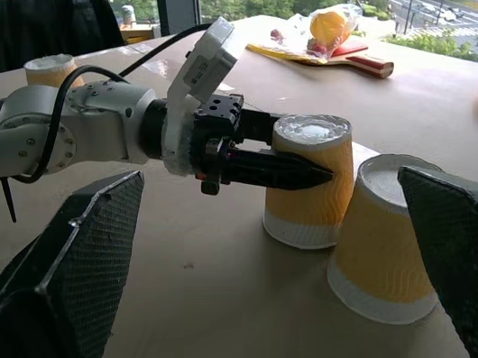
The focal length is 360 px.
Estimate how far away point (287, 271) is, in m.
0.254
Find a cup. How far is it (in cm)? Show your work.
Pixel: (377, 272)
Edge pixels: (382, 322), (384, 154)
Apparent span = √((384 - 382)² + (322 - 154)²) = 168 px
Physical span ≈ 10.1 cm
Distance from the camera = focal length · physical span / apparent span = 360 · 10.1 / 168 = 21.6 cm
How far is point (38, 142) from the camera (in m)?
0.248
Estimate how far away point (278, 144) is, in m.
0.254
